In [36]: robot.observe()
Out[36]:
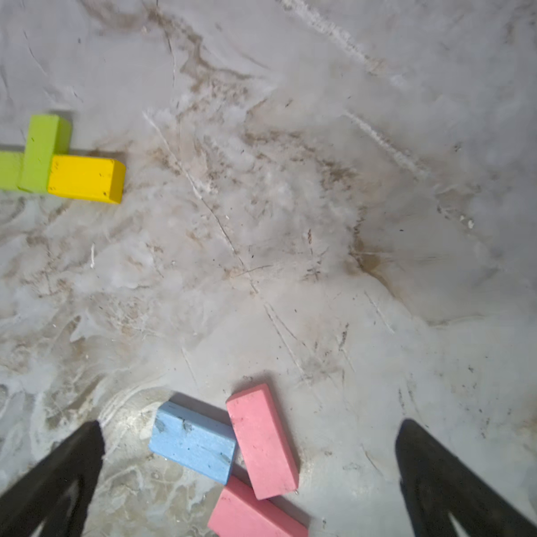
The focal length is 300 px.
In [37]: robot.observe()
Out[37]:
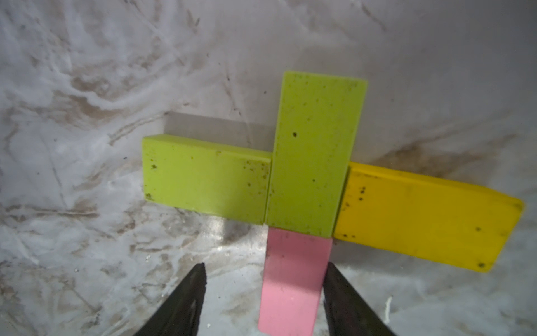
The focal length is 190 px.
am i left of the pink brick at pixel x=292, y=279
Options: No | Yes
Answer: Yes
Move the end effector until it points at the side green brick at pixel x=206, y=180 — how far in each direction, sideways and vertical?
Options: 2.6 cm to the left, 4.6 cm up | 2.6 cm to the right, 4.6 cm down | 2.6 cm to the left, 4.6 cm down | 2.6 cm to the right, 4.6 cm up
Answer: 2.6 cm to the left, 4.6 cm up
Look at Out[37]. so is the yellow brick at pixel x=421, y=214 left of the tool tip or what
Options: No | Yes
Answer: No
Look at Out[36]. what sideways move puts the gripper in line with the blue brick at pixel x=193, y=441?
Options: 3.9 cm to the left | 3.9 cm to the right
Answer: 3.9 cm to the left
